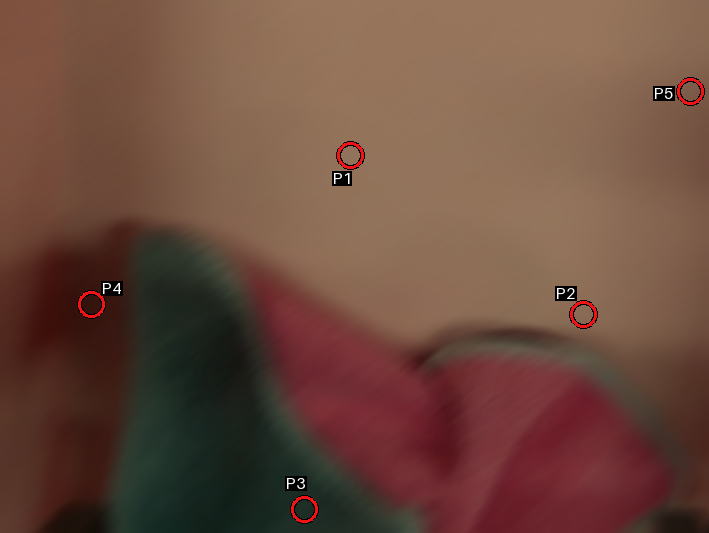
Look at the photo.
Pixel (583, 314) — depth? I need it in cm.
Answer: 28.2 centimeters.
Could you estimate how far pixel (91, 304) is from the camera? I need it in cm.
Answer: 29.3 centimeters.
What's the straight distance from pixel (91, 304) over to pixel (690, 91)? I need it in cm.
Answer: 18.6 centimeters.
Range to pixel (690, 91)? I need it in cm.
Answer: 25.5 centimeters.
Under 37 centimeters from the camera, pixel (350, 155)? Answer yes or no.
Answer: Yes.
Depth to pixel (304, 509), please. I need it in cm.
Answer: 26.8 centimeters.
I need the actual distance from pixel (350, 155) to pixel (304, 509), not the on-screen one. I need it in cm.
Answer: 9.9 centimeters.
